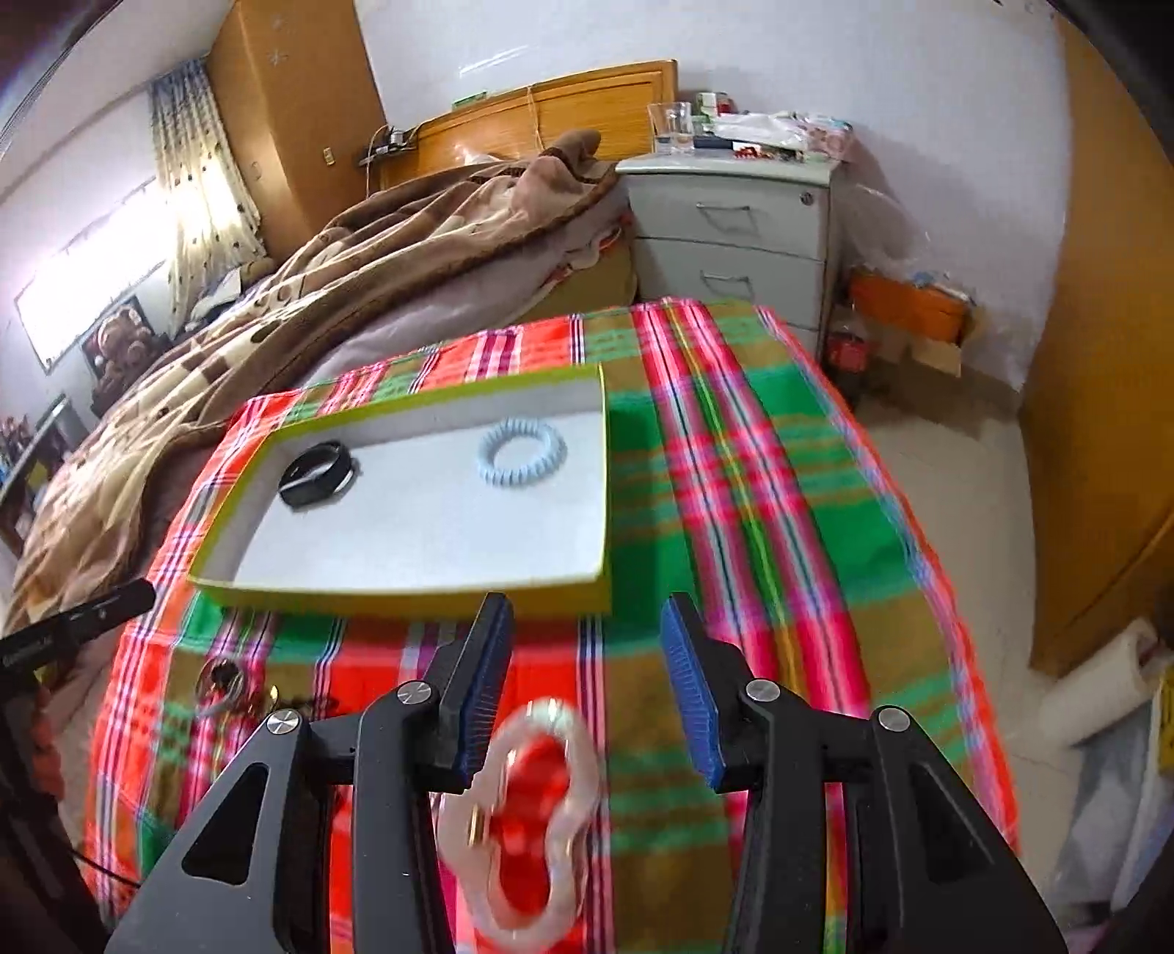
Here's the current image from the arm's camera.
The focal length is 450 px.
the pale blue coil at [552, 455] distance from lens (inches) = 10.3
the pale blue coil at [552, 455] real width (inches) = 2.2
